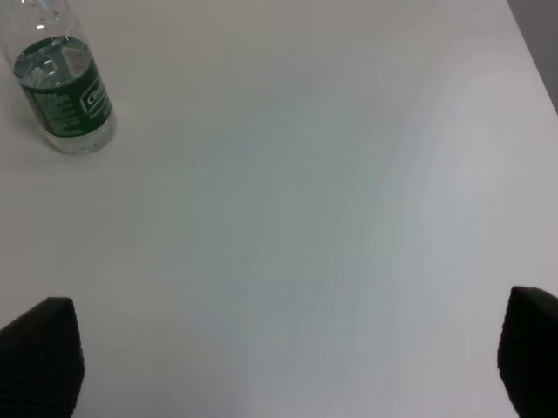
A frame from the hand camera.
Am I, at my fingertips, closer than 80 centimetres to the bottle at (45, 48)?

yes

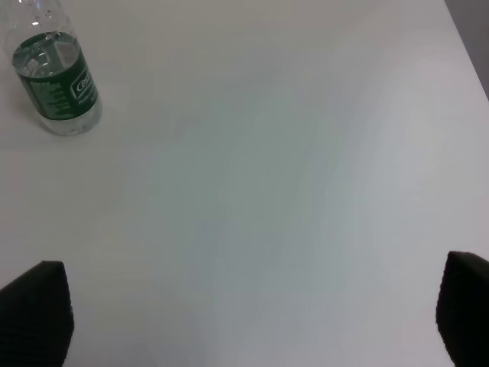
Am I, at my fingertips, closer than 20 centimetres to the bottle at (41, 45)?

no

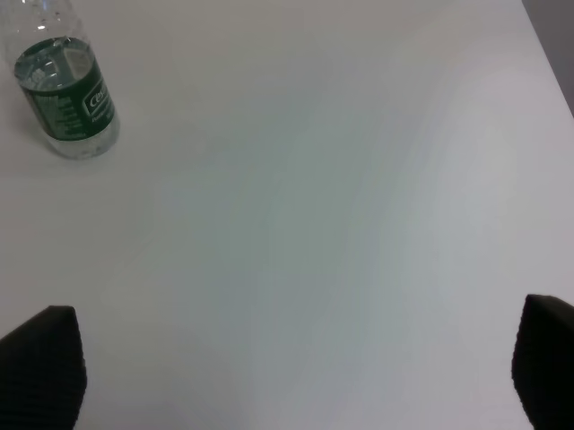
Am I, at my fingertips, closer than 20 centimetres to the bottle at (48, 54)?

no

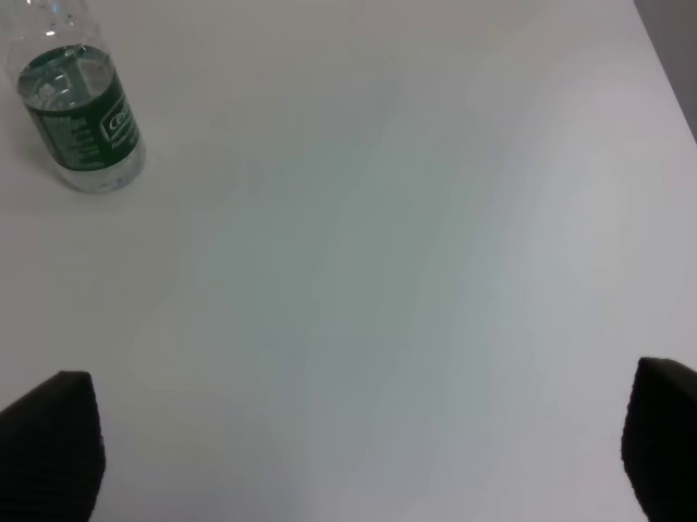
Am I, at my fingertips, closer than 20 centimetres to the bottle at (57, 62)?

no

